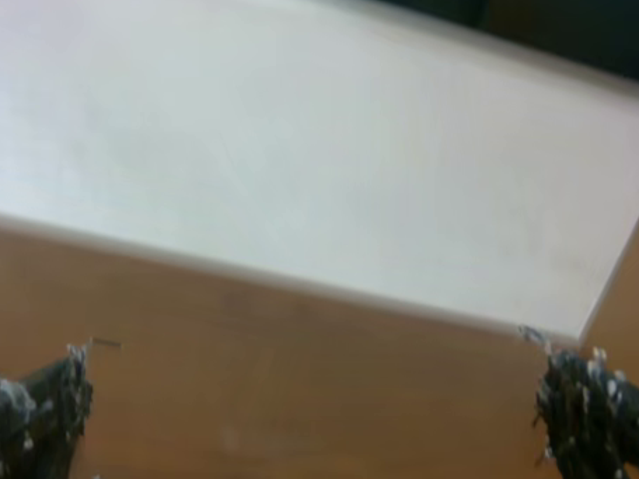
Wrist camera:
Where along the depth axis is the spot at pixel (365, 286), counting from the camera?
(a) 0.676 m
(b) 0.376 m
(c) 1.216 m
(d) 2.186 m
a

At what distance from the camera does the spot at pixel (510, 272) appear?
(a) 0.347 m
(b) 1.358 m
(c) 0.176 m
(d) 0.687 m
d

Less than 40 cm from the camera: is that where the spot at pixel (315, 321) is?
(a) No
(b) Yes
a

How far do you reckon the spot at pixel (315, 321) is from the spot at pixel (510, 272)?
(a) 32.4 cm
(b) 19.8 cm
a

